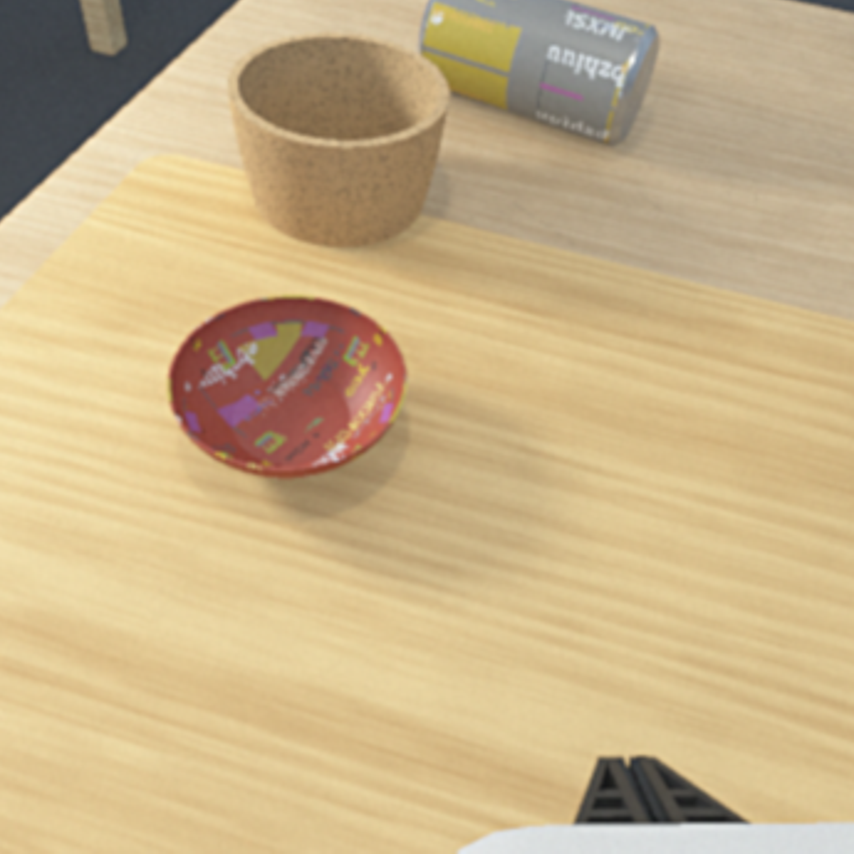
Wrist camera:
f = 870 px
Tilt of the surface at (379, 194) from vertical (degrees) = 7
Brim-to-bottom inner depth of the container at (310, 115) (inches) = 2.2
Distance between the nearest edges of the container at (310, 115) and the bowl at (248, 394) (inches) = 2.4
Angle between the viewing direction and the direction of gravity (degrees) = 39
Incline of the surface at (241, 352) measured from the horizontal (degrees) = 46
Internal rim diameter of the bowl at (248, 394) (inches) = 3.3
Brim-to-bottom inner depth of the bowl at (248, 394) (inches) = 1.0
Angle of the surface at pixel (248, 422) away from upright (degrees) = 90
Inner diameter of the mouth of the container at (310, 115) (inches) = 3.6
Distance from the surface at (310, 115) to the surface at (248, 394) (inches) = 7.0
